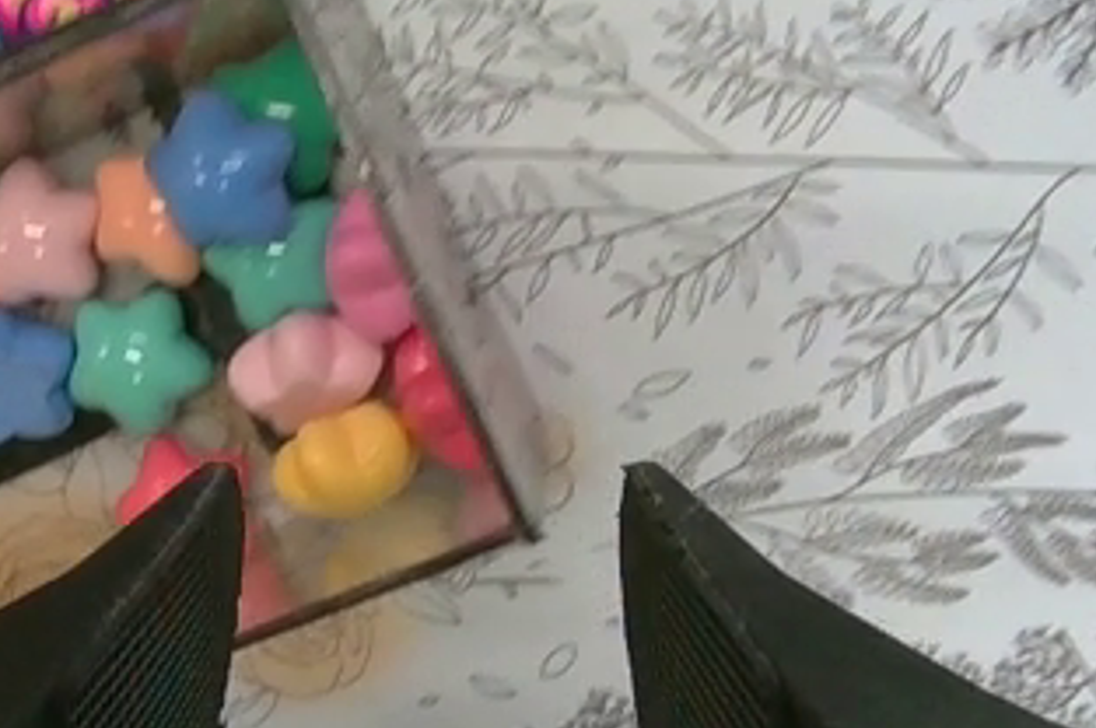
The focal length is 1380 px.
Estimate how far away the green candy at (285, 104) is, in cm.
21.8
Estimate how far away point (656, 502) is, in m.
0.131
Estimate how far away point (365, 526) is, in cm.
21.9
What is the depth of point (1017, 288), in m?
0.219
